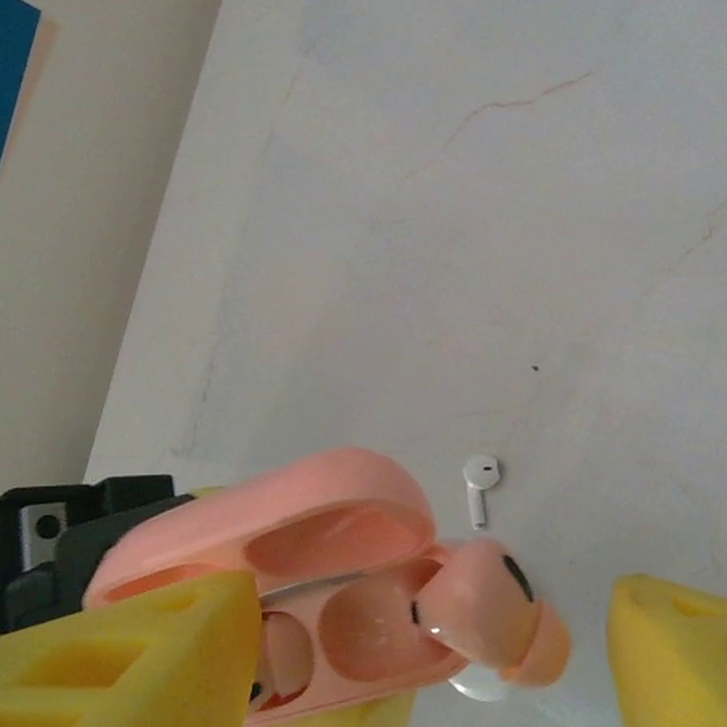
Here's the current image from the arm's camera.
Input: By how much should the gripper move forward to bring its tips level with the white earbud at (480, 469), in m? Tell me briefly.
Output: Estimated 0.166 meters.
Input: Determine how far the end effector tips are from the pale pink earbud at (480, 609). Measure in m. Tell me briefly.
Output: Approximately 0.008 meters.
Input: Work out how far left or right the white earbud at (480, 469) is from the claw. Measure in m. Tell me briefly.
Output: 0.022 meters right.
